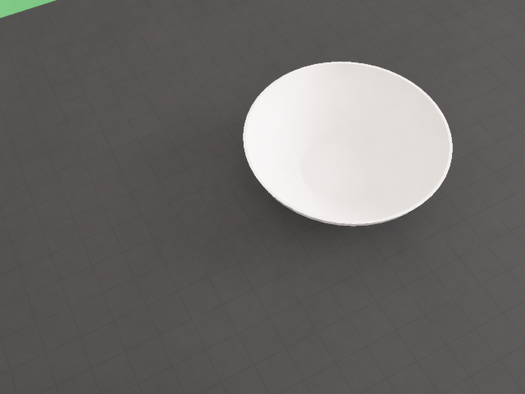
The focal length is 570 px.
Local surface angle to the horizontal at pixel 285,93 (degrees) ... 53
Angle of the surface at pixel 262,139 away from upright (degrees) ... 44
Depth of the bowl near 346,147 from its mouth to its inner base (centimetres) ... 3.5
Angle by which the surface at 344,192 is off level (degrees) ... 0
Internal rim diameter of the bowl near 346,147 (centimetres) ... 12.7
